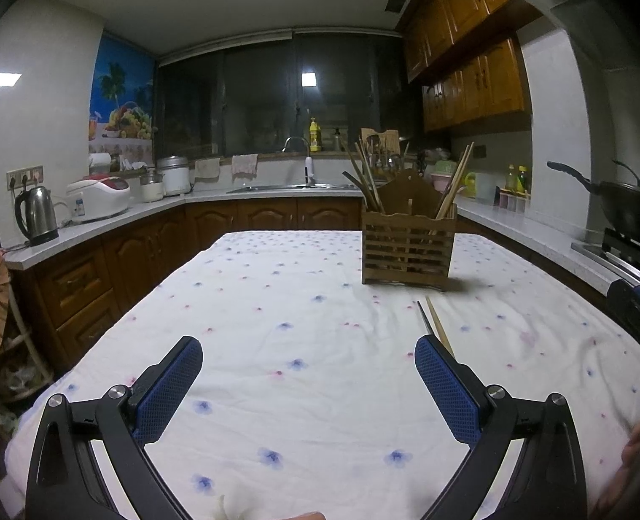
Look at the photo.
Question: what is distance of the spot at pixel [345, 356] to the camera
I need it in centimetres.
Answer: 24.8 centimetres

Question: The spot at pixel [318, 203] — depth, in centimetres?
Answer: 140.9 centimetres

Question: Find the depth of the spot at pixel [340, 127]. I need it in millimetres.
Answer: 1877 millimetres

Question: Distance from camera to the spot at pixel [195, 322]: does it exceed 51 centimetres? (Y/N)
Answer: N

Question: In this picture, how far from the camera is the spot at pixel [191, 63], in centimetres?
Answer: 167.4 centimetres

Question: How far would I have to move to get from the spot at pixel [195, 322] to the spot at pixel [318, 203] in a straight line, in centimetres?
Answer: 119.1 centimetres

